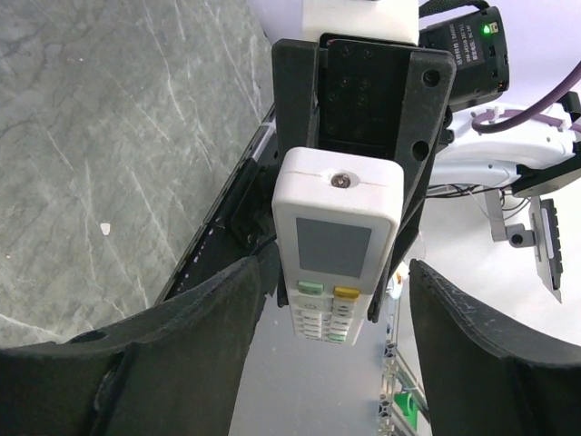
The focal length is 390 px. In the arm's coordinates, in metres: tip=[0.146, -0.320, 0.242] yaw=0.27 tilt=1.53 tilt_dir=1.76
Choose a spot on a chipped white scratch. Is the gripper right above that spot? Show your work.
Chipped white scratch: pixel (14, 322)
Where the gripper would land: (292, 275)
Offset right in the image ≈ 0.002 m
Offset up in the image ≈ 0.011 m (measured in the arm's xy plane; from this camera angle, the point appears below the landing spot)
Image right, in the arm's axes = (cos(yaw), sin(yaw)) = (cos(0.27), sin(0.27)) = (0.964, 0.267)
Image up, in the arm's axes = (-sin(yaw), cos(yaw)) = (-0.267, 0.964)
Move = offset right × image right + offset up × image up = 0.002 × (0.964, 0.267) + 0.011 × (-0.267, 0.964) = (-0.001, 0.011) m
Goal = tip + move = (0.146, -0.320) + (-0.001, 0.011) = (0.145, -0.309) m
Length of the move = √((-0.001)² + 0.011²) = 0.011 m
Lined up (within 0.02 m)? 0.011 < 0.02, so yes
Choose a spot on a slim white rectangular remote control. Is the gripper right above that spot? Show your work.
Slim white rectangular remote control: pixel (337, 202)
Where the gripper would land: (292, 275)
Offset right in the image ≈ -0.044 m (measured in the arm's xy plane; from this camera angle, the point appears right of the landing spot)
Offset up in the image ≈ -0.008 m (measured in the arm's xy plane; from this camera angle, the point appears above the landing spot)
Image right, in the arm's axes = (cos(yaw), sin(yaw)) = (cos(0.27), sin(0.27)) = (0.964, 0.267)
Image up, in the arm's axes = (-sin(yaw), cos(yaw)) = (-0.267, 0.964)
Move = offset right × image right + offset up × image up = -0.044 × (0.964, 0.267) + (-0.008) × (-0.267, 0.964) = (-0.040, -0.019) m
Goal = tip + move = (0.146, -0.320) + (-0.040, -0.019) = (0.106, -0.339) m
Length of the move = √((-0.040)² + (-0.019)²) = 0.044 m
Lined up (within 0.02 m)? 0.044 ≥ 0.02, so no
